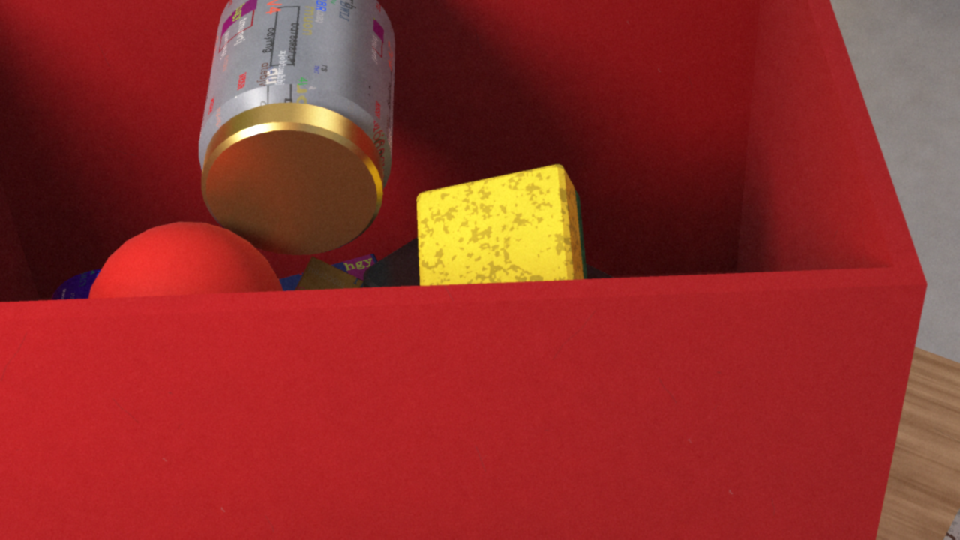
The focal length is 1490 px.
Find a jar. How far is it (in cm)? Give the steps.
Pixel: (298, 122)
Edge pixels: (202, 123), (392, 129)
Size in pixels = sqrt((392 - 202)^2 + (129 - 123)^2) = 190 px
Real size: about 7.1 cm
Distance = focal length * real size / size in pixels = 1490 * 7.1 / 190 = 55.7 cm
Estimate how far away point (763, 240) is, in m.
0.680
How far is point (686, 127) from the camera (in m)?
0.710
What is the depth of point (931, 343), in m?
2.060
